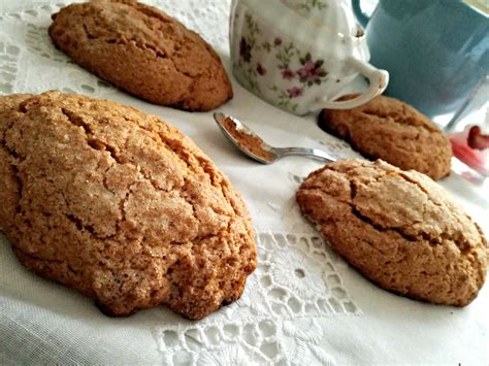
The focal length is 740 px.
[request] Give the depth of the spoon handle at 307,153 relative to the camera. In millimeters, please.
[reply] I'd estimate 440 mm.
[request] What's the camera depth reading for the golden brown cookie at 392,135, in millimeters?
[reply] About 466 mm.
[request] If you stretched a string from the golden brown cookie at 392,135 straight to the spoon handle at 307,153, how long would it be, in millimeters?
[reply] The distance is about 62 mm.
